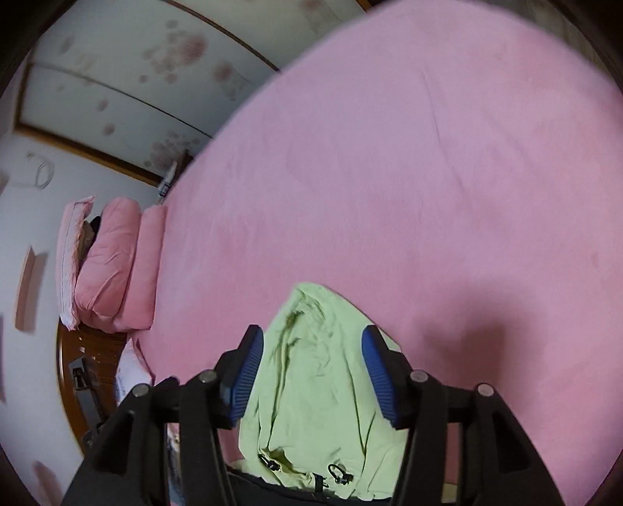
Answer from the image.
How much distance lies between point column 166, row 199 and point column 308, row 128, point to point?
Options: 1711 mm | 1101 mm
1101 mm
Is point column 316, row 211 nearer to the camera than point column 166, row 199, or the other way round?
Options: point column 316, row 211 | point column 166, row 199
point column 316, row 211
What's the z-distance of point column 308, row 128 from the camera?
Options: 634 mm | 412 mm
412 mm
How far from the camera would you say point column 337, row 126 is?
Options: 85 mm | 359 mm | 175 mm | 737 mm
359 mm
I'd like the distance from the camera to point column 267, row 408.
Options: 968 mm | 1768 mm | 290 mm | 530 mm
290 mm
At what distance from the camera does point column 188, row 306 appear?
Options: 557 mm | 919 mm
557 mm
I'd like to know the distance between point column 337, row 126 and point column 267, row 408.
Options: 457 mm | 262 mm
457 mm
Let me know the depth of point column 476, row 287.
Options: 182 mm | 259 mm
182 mm
